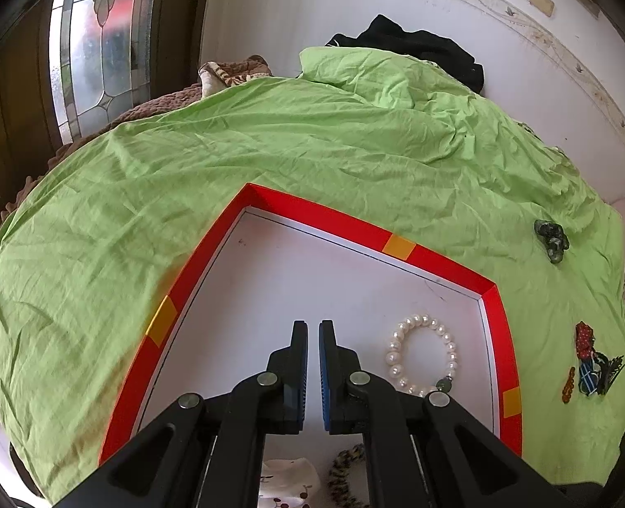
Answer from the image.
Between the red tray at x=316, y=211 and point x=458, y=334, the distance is 0.165 meters.
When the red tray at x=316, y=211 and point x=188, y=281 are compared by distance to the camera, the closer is point x=188, y=281.
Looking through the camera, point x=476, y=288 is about 0.222 meters away.
